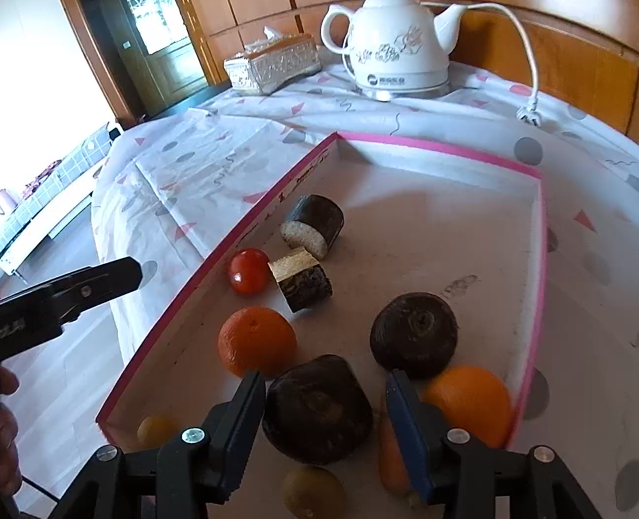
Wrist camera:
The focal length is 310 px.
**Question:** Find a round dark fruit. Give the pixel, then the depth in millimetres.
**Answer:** [415, 334], 129 mm

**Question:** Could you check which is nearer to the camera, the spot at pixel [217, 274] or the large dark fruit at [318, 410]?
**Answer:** The large dark fruit at [318, 410].

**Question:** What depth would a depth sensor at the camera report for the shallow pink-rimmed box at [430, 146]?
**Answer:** Maybe 229 mm.

